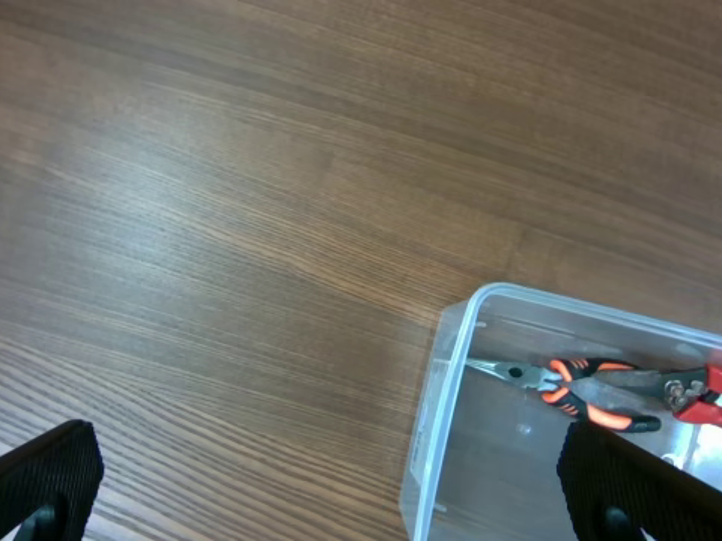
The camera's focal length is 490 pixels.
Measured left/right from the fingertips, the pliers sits 26 centimetres to the right.
